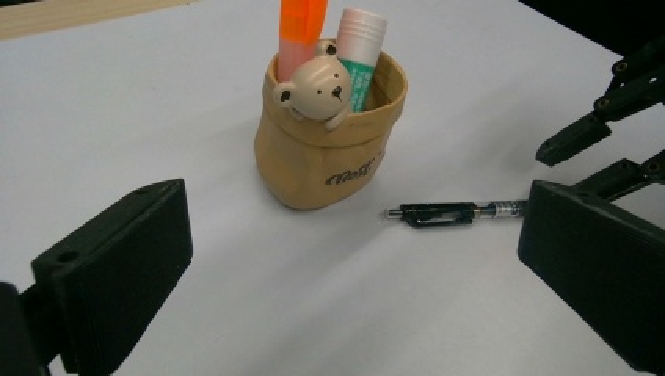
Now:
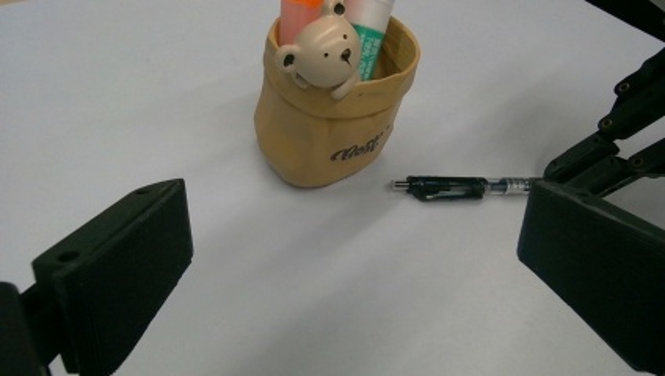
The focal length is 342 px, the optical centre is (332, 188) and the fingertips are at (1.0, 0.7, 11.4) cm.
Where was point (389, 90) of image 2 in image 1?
[379, 120]
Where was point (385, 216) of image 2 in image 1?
[378, 239]
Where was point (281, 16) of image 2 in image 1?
[279, 53]
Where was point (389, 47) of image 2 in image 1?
[380, 79]
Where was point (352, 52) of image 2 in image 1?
[342, 89]
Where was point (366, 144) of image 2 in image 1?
[358, 169]
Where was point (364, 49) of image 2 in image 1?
[356, 82]
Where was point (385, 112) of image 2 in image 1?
[375, 139]
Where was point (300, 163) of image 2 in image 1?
[296, 187]
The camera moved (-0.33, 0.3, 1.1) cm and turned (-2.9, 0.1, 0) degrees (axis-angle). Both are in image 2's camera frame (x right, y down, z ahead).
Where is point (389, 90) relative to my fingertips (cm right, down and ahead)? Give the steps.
In image 1: (379, 120)
Lens distortion: small
Corrected for the turn = (379, 120) rotated by (2.9, -0.1, 0) degrees = (379, 102)
Parallax in y = 102 − 90 = 12 px
Pixels from centre = 102 − 188 = -86 px
Depth = (focal length × move down − pixels from centre × move ahead) / parallax = (342 × 0.3 − (-86) × 1.1) / 12 = (102.6 − (-94.6)) / 12 = 197.2 / 12 = 16.4 cm
Right of the camera = (x − centre x) × depth / focal length = (389 − 332) × 16.4 / 342 = 2.7 cm
Down from the camera = (y − centre y) × depth / focal length = (90 − 188) × 16.4 / 342 = -4.7 cm
Offset = (right, down, depth) − fingertips = (2.7, -4.7, 16.4) − (1.0, 0.7, 11.4) = (1.7, -5.4, 5.0) cm
Would closing now pinch that exact spot? no
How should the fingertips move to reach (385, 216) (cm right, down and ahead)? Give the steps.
In image 1: (378, 239)
Lens distortion: small
Corrected for the turn = (378, 239) rotated by (2.9, -0.1, 0) degrees = (377, 221)
Parallax in x = 377 − 385 = -8 px, too small to triangulate
Depth by eye ≈ 20.5 cm
Right of the camera = (x − centre x) × depth / focal length = (385 − 332) × 20.5 / 342 = 3.2 cm
Down from the camera = (y − centre y) × depth / focal length = (216 − 188) × 20.5 / 342 = 1.7 cm
Offset = (right, down, depth) − fingertips = (3.2, 1.7, 20.5) − (1.0, 0.7, 11.4) = (2.2, 1.0, 9.1) cm
Would closing now pinch that exact spot? no
